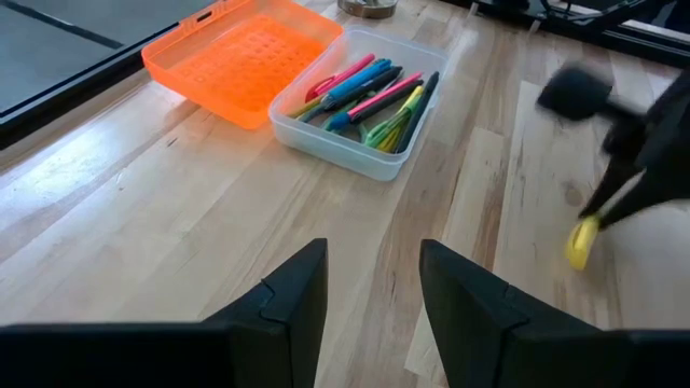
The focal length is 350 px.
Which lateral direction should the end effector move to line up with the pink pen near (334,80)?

left

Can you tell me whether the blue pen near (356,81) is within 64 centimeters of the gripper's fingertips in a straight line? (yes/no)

Yes.

